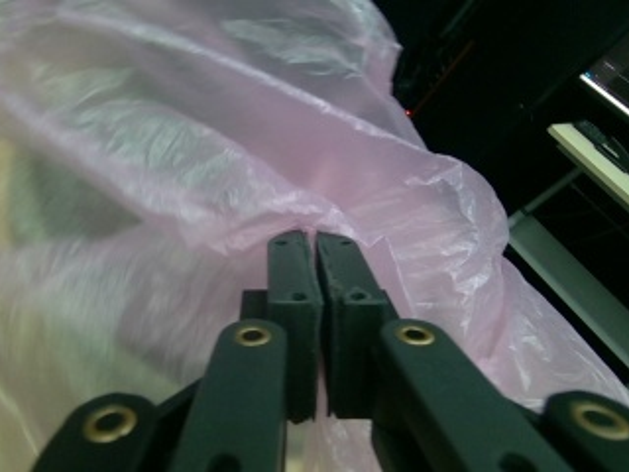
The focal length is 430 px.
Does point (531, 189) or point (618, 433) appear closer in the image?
point (618, 433)

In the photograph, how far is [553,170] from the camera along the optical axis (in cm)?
170.5

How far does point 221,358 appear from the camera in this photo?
64mm

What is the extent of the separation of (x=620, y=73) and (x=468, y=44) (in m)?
0.522

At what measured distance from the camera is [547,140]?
1626mm

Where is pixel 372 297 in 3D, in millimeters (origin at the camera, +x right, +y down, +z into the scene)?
(11, 12, 82)

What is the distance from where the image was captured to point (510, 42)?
1.588m

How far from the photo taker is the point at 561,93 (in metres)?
1.465

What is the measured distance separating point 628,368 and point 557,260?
0.459 metres

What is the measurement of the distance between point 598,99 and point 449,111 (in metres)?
0.485

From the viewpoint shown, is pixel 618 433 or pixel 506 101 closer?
pixel 618 433

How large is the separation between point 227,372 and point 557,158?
1.892 m

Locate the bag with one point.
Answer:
(156, 177)

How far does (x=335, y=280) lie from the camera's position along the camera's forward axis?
0.290ft

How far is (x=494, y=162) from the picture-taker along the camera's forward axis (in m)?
1.635

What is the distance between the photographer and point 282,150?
18.4 centimetres

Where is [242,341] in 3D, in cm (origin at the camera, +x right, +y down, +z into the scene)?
(-1.2, 1.7, 6.9)

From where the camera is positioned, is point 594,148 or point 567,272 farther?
point 567,272
